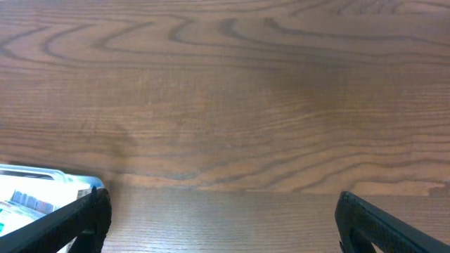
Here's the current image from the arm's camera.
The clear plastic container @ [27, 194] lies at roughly thirteen inches from the camera.
